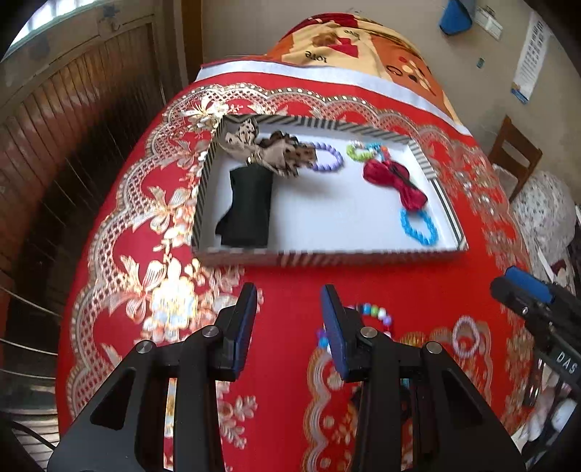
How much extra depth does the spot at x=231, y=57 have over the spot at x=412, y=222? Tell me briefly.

That's about 30.1 centimetres.

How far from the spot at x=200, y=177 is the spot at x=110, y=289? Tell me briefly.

Best guess: 16.3 centimetres.

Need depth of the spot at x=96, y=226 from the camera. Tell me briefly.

The camera is 21.7 centimetres from the spot at x=96, y=226.

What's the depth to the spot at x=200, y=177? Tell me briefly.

About 22.1 centimetres from the camera.

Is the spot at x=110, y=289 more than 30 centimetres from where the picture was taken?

no

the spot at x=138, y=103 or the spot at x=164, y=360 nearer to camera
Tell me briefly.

The spot at x=164, y=360 is nearer.

